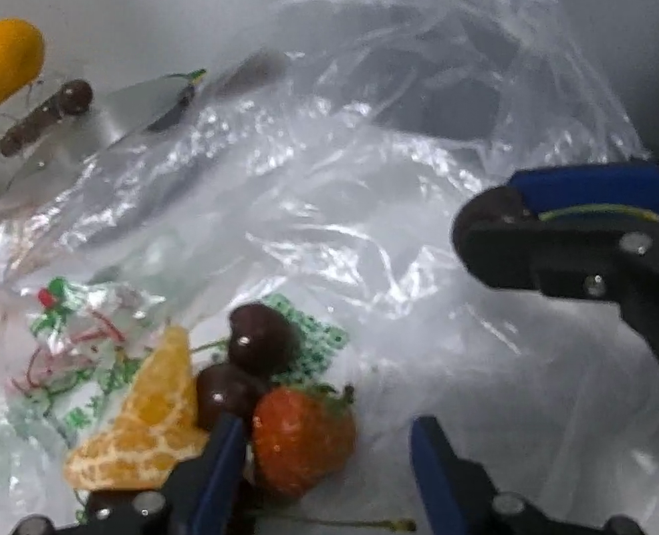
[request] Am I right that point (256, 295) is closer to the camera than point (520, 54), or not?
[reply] No
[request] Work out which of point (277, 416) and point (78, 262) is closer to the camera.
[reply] Point (277, 416)
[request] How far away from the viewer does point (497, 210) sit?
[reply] 111 mm
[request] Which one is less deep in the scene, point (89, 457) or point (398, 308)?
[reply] Point (89, 457)
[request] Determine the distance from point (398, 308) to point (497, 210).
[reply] 64 mm
